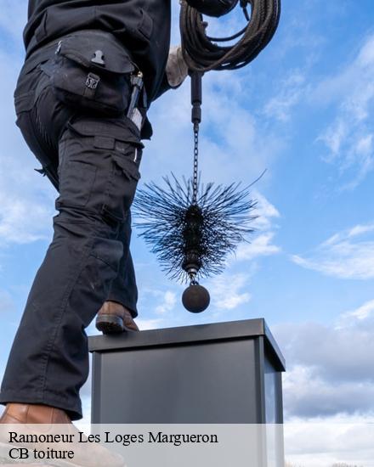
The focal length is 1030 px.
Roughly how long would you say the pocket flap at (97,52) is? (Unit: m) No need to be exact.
0.2

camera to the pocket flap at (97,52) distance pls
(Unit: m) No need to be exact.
2.6

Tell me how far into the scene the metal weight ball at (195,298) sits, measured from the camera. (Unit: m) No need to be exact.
3.2

